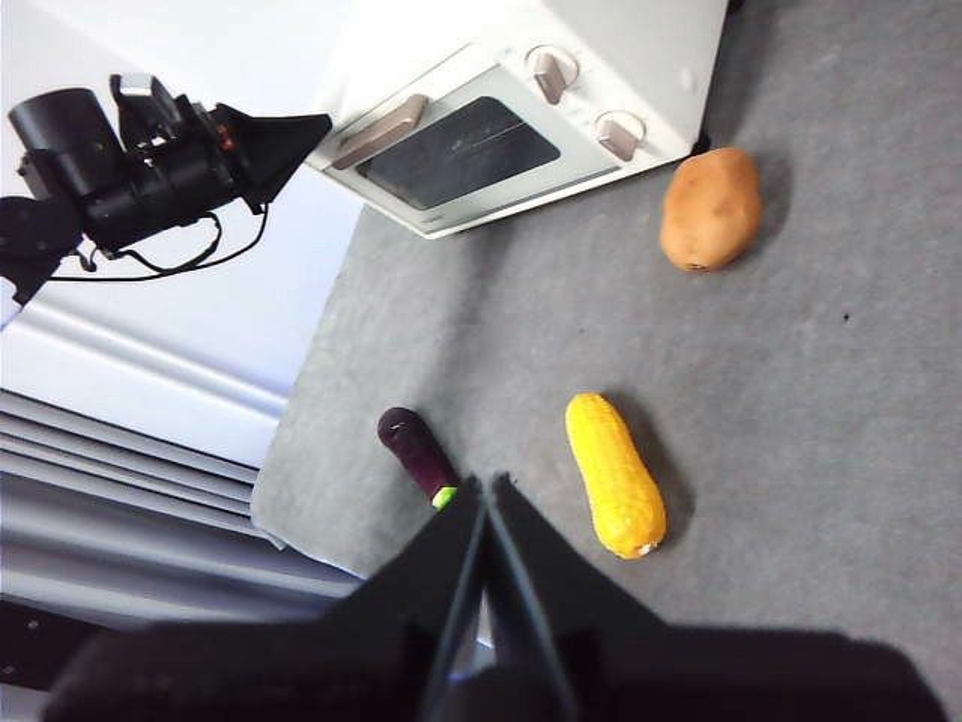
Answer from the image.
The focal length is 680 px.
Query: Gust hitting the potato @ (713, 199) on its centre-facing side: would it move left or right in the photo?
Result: Right
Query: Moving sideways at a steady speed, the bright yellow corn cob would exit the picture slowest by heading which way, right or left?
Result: Left
